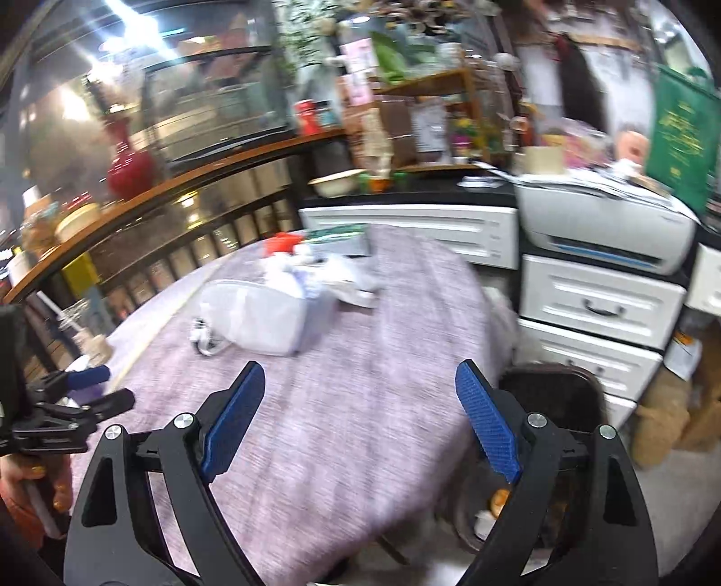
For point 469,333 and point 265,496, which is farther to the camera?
point 469,333

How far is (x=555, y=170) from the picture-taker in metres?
0.443

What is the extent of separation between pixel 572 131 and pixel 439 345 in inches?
25.34

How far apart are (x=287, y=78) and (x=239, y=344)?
1446mm

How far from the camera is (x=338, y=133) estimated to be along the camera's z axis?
3.544ft

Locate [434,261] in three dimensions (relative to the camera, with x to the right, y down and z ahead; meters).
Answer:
(0.106, -0.045, 0.396)

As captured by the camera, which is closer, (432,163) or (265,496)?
(265,496)

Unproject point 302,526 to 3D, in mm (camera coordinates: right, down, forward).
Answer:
(-38, 149, 127)

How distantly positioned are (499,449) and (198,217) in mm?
1612

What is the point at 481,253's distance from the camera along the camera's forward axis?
2.051ft

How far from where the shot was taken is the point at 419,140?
2.647 feet

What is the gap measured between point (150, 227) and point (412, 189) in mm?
1319

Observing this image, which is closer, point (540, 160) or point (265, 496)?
point (265, 496)

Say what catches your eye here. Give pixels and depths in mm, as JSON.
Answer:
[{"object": "bin", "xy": [554, 397], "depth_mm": 365}]

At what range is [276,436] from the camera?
0.647 ft

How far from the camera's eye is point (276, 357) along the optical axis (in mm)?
289

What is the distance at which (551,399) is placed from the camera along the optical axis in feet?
1.215

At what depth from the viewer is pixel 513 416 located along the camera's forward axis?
0.235 feet
